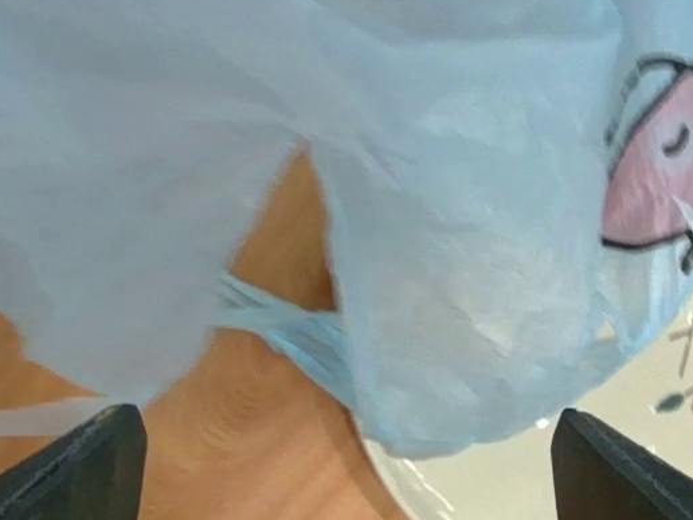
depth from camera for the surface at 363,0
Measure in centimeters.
About 17.0 centimeters.
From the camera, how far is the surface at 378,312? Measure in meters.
About 0.175 meters.
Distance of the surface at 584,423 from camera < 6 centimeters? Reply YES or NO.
NO.
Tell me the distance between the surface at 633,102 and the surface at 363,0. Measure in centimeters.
About 7.1 centimeters.
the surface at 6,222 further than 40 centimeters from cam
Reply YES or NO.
NO.
